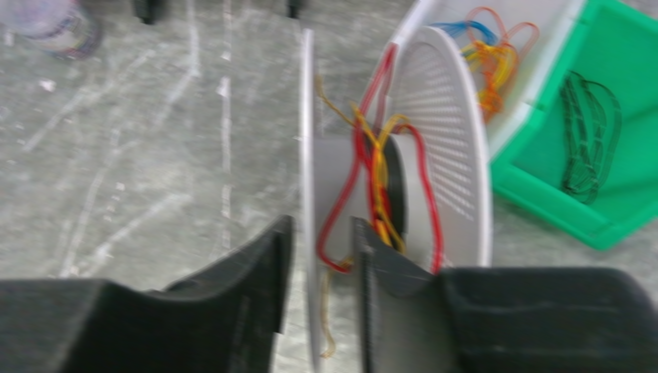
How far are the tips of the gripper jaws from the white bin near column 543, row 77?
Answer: roughly 229 millimeters
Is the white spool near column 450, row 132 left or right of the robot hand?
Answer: right
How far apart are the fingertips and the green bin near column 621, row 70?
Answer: roughly 350 millimeters
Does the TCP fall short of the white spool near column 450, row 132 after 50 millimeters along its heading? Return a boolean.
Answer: false
